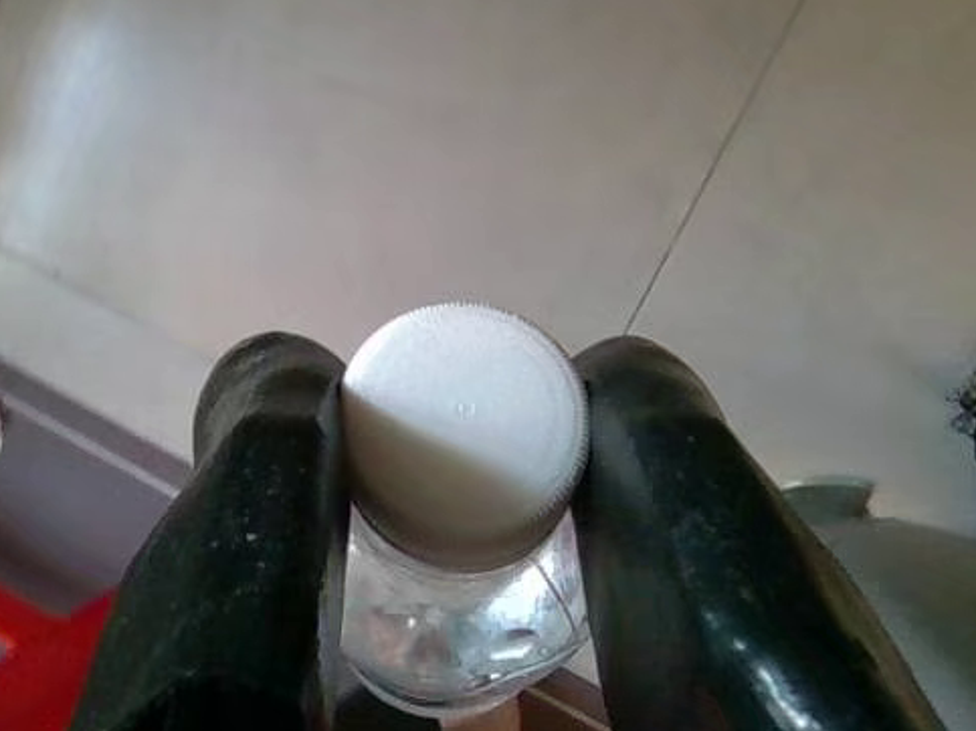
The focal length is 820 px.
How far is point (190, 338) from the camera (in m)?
0.709
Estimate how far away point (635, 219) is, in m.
0.616
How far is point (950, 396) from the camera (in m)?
0.584
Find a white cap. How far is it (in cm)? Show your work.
Location: (463, 400)
Edge pixels: (464, 305), (464, 570)
Apparent size = 570 - 305 = 265 px
True size: about 2.8 cm
Depth = focal length * true size / apparent size = 820 * 2.8 / 265 = 8.7 cm
